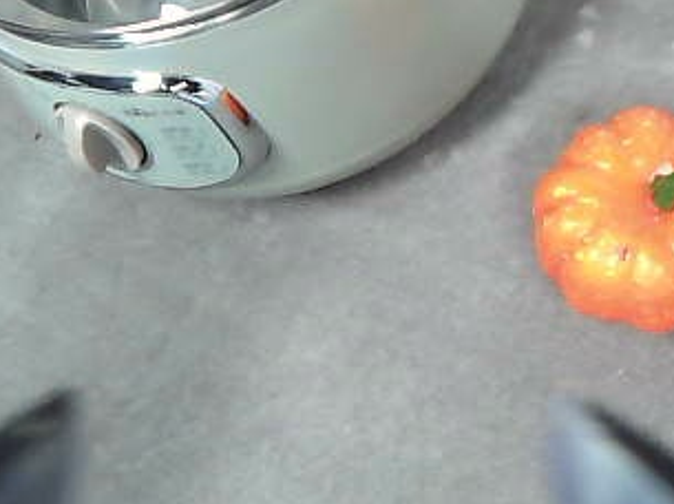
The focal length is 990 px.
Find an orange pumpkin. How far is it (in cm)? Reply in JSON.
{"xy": [650, 208], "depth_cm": 35.3}
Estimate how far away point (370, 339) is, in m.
0.41
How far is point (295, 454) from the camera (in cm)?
40.0
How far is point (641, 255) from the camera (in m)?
0.34
